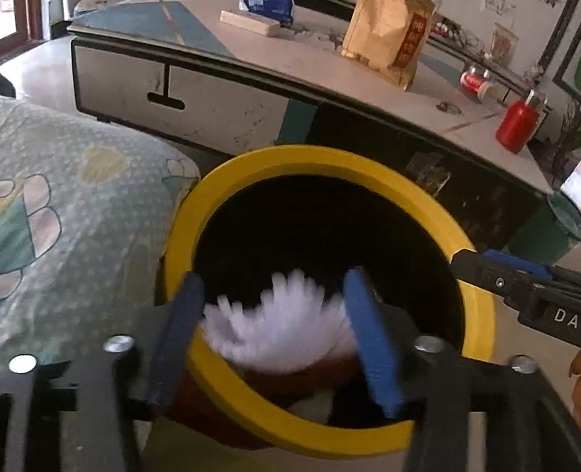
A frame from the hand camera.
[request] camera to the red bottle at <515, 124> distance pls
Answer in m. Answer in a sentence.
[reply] Relative to the camera, the red bottle at <515, 124> sits at a depth of 0.682 m.
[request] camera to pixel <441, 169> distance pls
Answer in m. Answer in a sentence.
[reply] Relative to the camera, pixel <441, 169> sits at a depth of 0.695 m.
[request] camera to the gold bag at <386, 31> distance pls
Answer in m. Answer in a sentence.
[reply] Relative to the camera, the gold bag at <386, 31> sits at a depth of 0.652 m.
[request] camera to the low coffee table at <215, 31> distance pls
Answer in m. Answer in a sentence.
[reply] Relative to the camera, the low coffee table at <215, 31> sits at a depth of 0.702 m.
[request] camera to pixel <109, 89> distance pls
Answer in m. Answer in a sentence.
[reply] Relative to the camera, pixel <109, 89> sits at a depth of 0.721 m.
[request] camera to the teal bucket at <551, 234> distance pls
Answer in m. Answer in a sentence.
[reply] Relative to the camera, the teal bucket at <551, 234> sits at a depth of 0.950 m.
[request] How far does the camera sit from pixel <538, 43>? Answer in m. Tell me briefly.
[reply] Pixel <538, 43> lies at roughly 1.510 m from the camera.
